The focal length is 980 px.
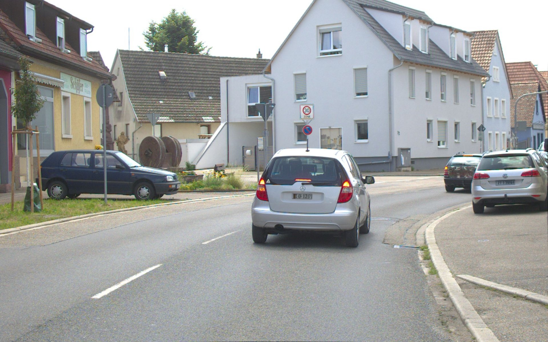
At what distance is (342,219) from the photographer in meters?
15.2

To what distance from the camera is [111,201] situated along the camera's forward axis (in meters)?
24.9

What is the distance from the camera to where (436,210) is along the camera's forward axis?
2462 cm

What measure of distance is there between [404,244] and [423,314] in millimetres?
7491

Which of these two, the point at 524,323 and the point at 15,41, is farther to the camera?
the point at 15,41

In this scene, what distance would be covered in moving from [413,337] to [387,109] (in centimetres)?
4884

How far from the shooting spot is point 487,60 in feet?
236

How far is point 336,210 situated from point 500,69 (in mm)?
59962

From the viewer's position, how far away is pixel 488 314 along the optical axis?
938 cm

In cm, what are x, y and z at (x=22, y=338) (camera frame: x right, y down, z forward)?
(-204, 139, 798)

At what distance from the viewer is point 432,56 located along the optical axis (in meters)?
59.1

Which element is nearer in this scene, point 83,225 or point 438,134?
point 83,225

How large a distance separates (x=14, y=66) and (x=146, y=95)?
1815 inches

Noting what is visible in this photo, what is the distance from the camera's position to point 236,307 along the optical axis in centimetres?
966

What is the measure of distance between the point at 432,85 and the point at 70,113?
27792mm

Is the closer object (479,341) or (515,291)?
(479,341)

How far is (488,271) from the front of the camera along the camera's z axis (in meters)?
12.3

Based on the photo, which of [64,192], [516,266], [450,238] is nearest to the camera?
[516,266]

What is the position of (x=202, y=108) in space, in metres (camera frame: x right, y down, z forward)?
(-5.64, -4.78, 79.08)

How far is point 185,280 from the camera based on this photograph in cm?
1157

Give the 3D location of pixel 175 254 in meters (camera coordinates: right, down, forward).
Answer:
(-1.42, 1.27, 14.35)

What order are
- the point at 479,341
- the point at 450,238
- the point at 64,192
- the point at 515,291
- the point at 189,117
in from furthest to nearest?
the point at 189,117 > the point at 64,192 > the point at 450,238 > the point at 515,291 > the point at 479,341

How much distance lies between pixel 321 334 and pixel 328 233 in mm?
7139
